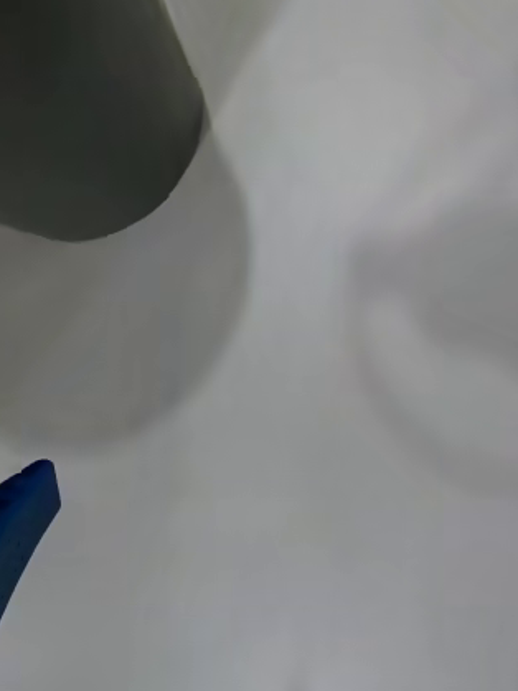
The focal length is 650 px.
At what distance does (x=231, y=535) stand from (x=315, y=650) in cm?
7.3

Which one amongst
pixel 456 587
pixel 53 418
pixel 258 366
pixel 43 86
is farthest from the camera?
pixel 53 418

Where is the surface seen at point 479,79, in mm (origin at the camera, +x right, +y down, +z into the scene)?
(130, -157, 362)

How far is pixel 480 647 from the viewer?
33.0 centimetres

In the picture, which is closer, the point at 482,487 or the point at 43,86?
the point at 43,86

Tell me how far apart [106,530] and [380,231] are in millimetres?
232

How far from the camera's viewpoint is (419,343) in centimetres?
35.4

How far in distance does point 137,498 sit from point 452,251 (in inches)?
8.97

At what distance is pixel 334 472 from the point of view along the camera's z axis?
14.10 inches

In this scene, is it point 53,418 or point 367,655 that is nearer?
point 367,655

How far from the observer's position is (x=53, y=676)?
1.263ft

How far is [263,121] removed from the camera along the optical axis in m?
0.393

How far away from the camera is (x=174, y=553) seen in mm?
375

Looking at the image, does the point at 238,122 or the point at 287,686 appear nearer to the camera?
the point at 287,686

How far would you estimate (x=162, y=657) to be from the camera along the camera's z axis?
37.1 centimetres

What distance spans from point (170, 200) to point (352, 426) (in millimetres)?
176

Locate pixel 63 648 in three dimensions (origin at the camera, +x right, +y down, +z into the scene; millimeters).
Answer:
(-109, 169, 385)

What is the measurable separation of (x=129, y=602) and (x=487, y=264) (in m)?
0.274

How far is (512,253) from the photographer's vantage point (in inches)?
13.64

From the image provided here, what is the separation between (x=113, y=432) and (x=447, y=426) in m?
0.192

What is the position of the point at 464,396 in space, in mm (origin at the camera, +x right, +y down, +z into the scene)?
(111, 27, 345)

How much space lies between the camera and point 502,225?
350 mm

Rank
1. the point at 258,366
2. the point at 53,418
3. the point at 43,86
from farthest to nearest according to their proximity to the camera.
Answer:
the point at 53,418 → the point at 258,366 → the point at 43,86
